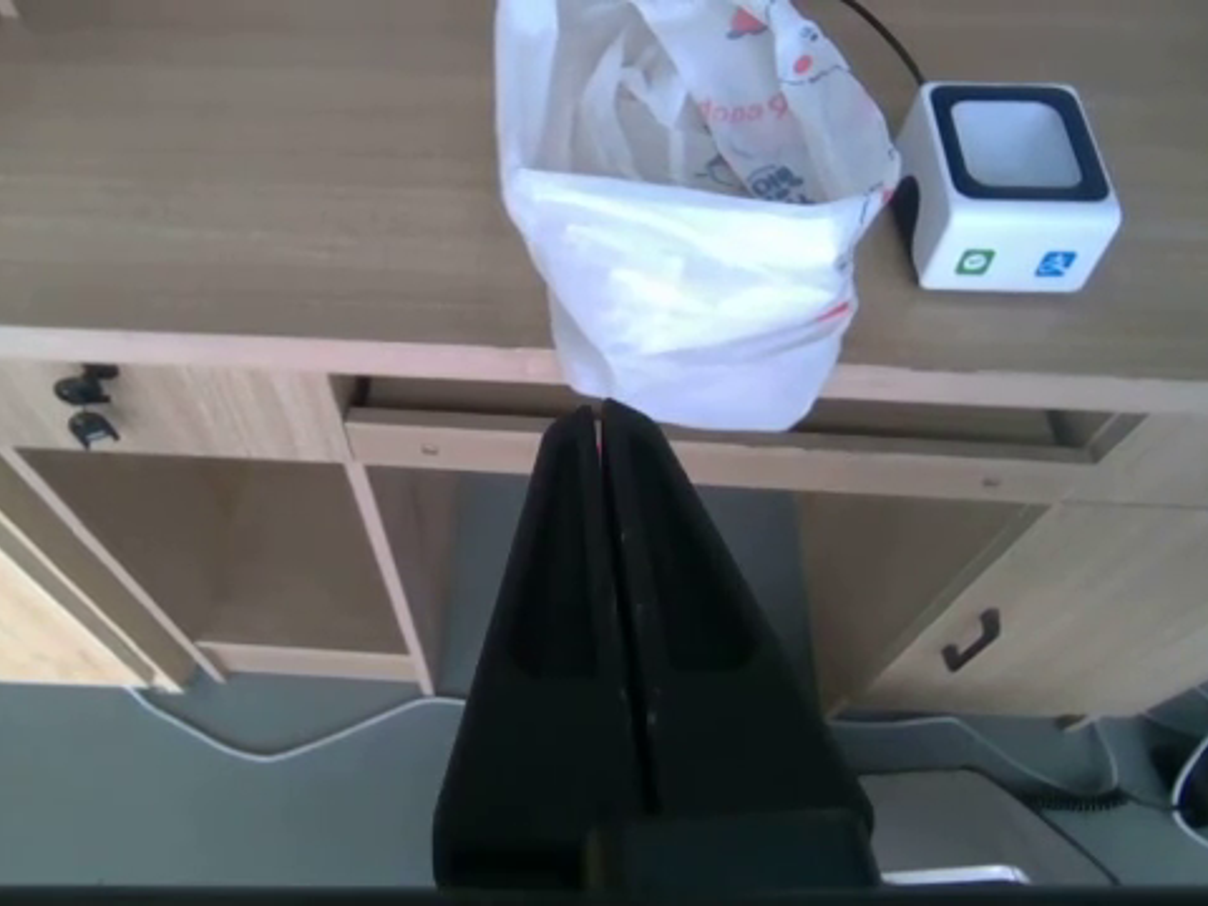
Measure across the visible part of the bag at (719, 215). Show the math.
Actual size ≈ 17.0 cm
Edge pixels: (512, 215), (874, 215)
Size in pixels = 874 − 512 = 362 px
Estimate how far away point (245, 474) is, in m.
1.11
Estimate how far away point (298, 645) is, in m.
0.99
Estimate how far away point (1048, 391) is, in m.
0.47
